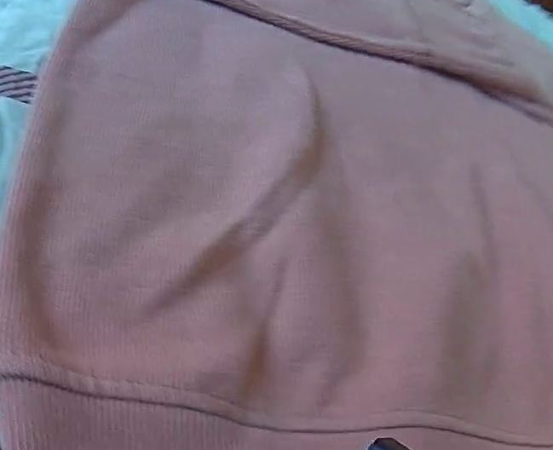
Estimate the camera's range to point [299, 30]. [cm] Just the number. 37.1
How far back from the lens is point [532, 222]? [cm] Just the number. 30.4
which one is more distant point [157, 279] or point [149, 382] point [157, 279]
For point [394, 178] and point [221, 260], how much farther from the camera is the first? [cm] Just the number. 8.4
How far from point [299, 30] is point [149, 382]? [cm] Just the number. 26.7
What's the camera depth reading for point [303, 432]? [cm] Just the number. 16.9
Find the distance between point [394, 178] and point [157, 279]. [cm] Just the number. 14.0
